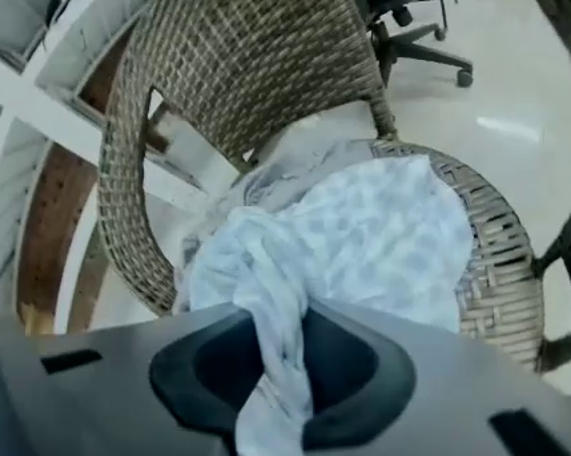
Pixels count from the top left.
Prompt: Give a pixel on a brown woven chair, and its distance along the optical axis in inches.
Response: x=254, y=15, 5.5 inches

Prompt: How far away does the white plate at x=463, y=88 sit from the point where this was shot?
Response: not visible

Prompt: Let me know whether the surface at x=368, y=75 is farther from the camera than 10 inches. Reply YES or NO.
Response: NO

